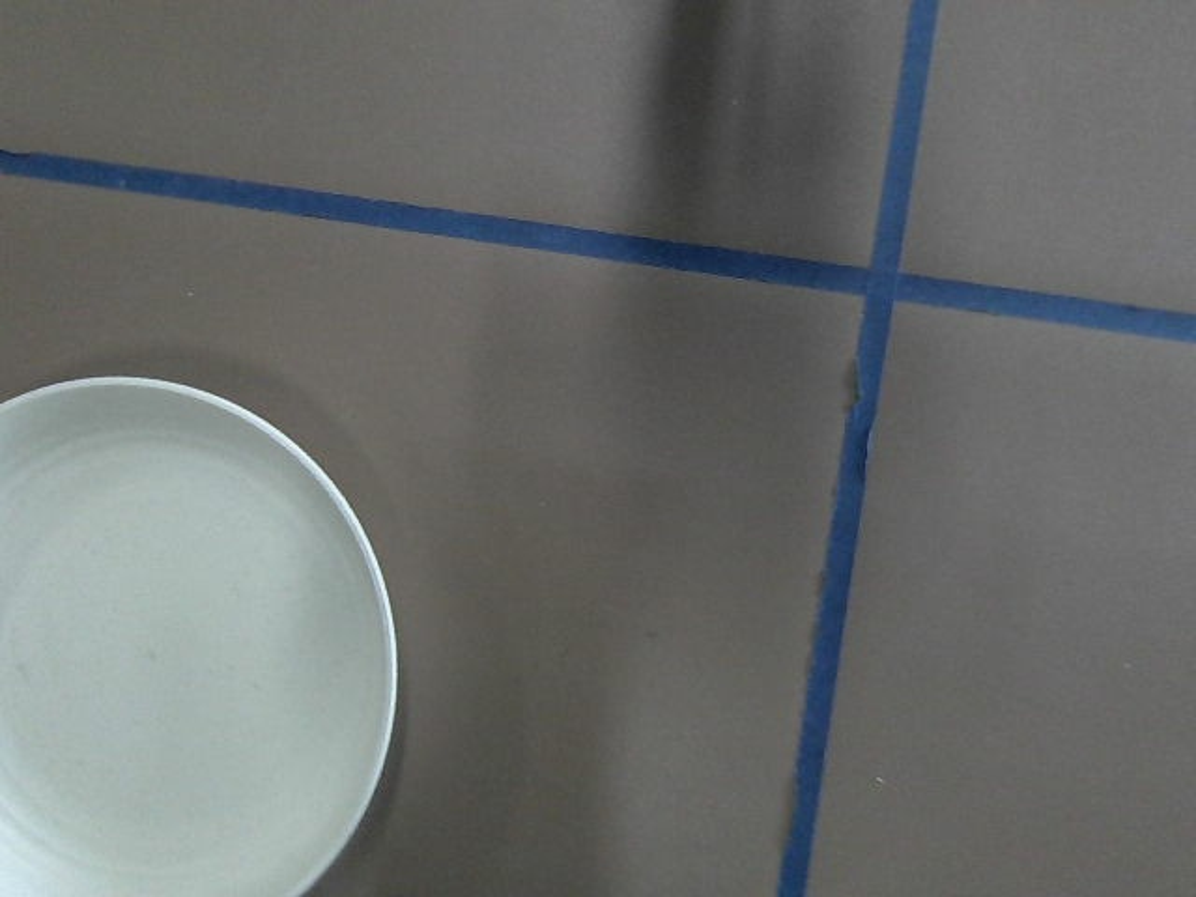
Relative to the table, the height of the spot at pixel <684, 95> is 0.0cm.
